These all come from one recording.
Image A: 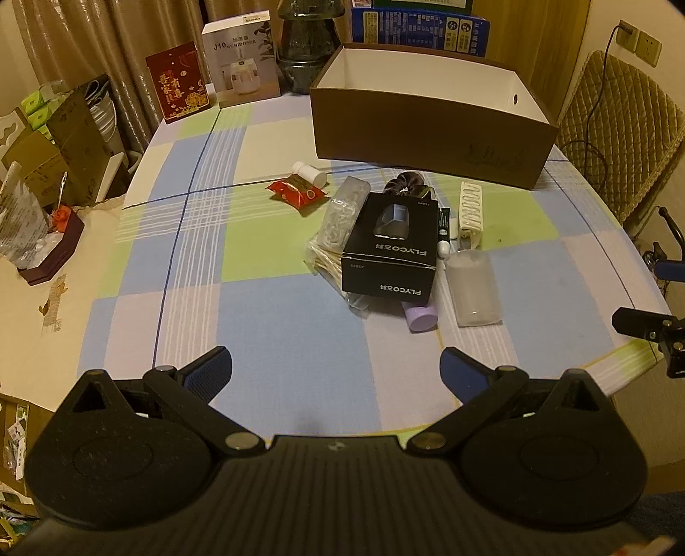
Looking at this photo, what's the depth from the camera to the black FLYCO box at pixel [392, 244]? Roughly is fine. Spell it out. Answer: two hundred sixty-nine millimetres
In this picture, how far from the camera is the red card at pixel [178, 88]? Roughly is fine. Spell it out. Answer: five hundred eight millimetres
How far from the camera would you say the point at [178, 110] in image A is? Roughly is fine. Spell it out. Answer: five hundred fifty-two millimetres
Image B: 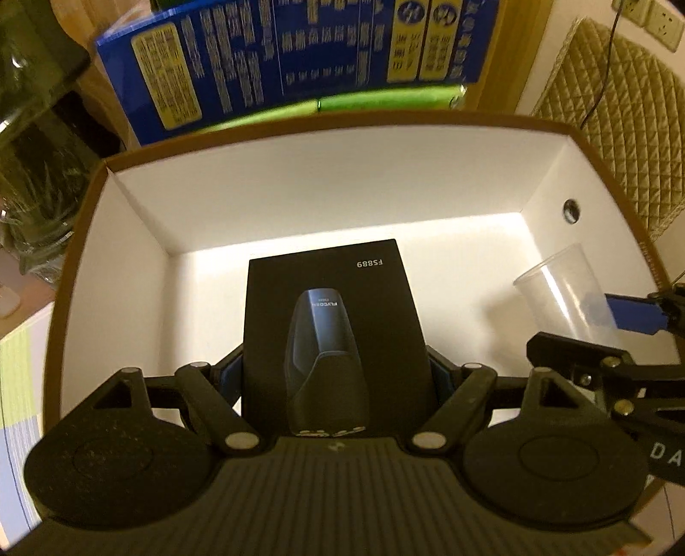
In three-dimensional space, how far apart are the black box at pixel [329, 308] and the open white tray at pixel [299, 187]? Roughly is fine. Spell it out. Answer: one hundred ten millimetres
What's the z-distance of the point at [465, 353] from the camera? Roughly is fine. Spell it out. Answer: two hundred ten millimetres
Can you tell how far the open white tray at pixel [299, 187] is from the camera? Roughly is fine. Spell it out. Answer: two hundred ten millimetres
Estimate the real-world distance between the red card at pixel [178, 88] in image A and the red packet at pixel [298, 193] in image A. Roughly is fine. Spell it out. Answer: four hundred three millimetres
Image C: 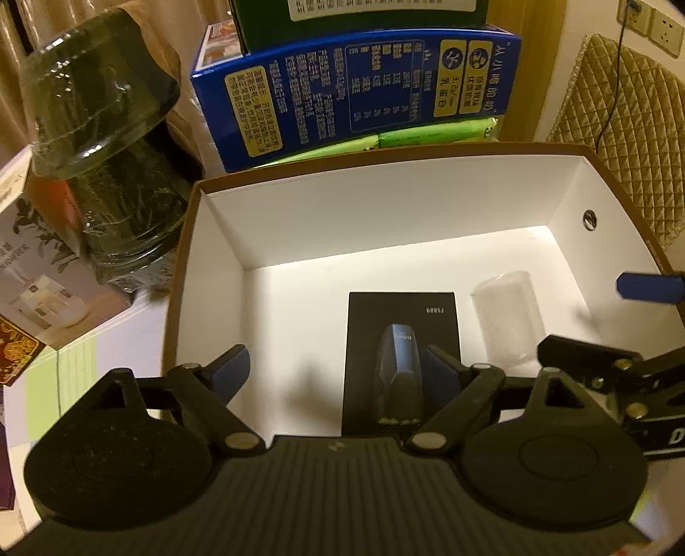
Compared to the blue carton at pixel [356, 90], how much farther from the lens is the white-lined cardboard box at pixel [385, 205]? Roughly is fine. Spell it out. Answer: forty-one millimetres
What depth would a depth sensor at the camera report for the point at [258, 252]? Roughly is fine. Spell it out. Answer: two hundred eighty-three millimetres
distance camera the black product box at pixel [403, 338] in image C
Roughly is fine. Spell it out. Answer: two hundred nine millimetres
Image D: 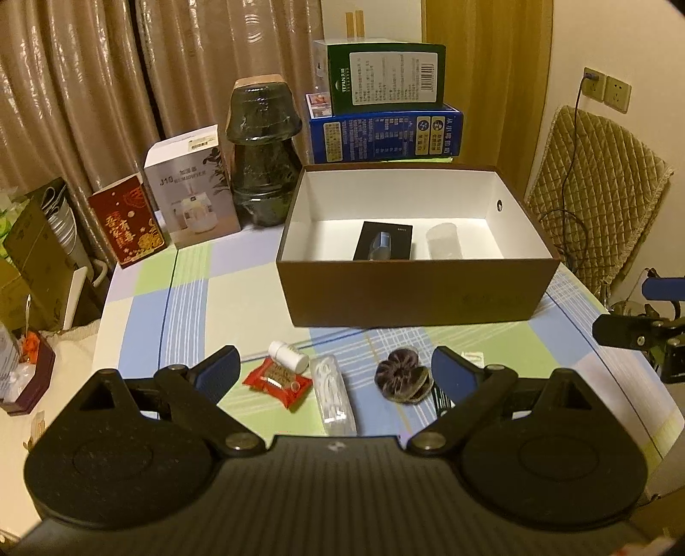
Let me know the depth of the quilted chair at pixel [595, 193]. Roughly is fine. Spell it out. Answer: six hundred sixty-four millimetres
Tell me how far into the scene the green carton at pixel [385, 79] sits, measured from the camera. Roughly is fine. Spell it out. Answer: four hundred fifty millimetres
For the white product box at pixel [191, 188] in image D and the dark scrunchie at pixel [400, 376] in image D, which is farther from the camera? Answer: the white product box
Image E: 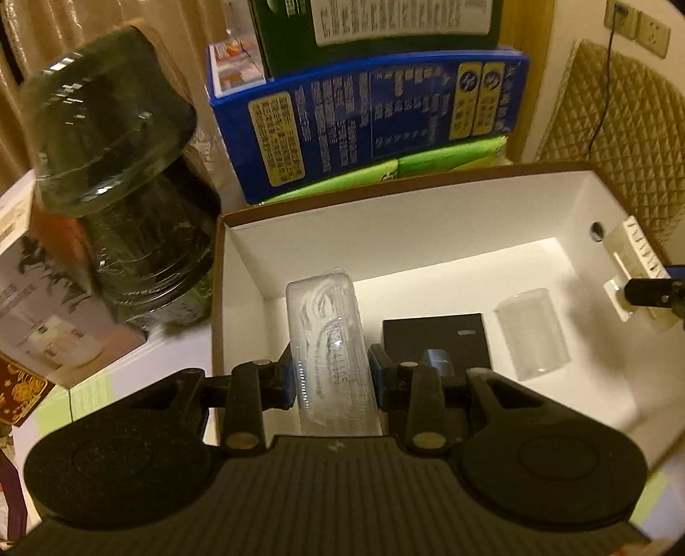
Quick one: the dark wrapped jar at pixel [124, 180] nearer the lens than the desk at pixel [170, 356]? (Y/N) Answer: Y
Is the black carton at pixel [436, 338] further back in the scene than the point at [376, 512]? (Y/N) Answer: Y
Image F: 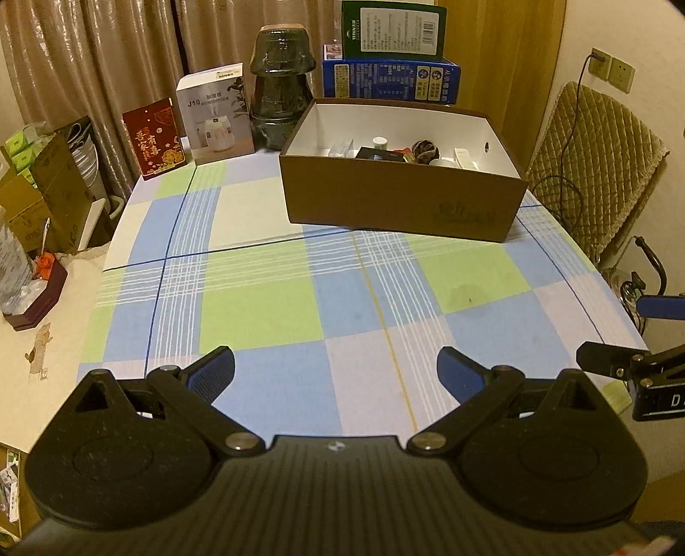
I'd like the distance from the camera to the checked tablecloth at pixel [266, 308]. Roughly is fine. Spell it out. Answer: three hundred eighty-two millimetres
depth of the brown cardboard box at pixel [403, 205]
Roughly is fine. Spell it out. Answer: four hundred twenty-seven millimetres
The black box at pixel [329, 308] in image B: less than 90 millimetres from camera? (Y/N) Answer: N
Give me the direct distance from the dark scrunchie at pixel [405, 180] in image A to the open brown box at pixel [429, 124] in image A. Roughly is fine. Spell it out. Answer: eighty-six millimetres
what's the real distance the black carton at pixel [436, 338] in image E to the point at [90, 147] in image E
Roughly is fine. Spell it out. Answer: two hundred fifty millimetres
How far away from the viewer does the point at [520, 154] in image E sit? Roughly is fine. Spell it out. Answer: seven hundred eighty-four millimetres
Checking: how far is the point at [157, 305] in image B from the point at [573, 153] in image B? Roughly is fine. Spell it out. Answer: three hundred forty-three millimetres
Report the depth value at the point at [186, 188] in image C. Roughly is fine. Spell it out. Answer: two hundred thirty-four millimetres
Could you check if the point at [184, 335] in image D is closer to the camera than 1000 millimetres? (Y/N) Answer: Y
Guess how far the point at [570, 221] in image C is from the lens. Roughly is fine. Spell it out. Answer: two hundred sixty millimetres
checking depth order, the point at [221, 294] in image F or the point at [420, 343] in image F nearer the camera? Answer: the point at [420, 343] in image F
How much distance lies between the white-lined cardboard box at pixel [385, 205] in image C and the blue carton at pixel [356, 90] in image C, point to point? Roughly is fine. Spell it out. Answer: ninety-six millimetres
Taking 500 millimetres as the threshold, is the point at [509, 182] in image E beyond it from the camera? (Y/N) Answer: N
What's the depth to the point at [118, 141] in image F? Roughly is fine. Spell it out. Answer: one thousand two hundred seventy-six millimetres
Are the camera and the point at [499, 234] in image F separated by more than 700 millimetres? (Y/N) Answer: N
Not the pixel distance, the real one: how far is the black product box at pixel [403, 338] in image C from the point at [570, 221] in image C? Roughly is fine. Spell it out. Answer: two hundred twenty-three millimetres
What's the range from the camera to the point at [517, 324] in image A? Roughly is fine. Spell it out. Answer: two hundred ninety-two millimetres
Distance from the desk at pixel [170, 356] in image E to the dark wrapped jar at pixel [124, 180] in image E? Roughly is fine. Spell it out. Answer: one hundred ninety-one millimetres
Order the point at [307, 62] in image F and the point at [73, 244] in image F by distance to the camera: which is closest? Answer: the point at [307, 62] in image F
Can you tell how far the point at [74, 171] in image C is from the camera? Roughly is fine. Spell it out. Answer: one hundred forty millimetres
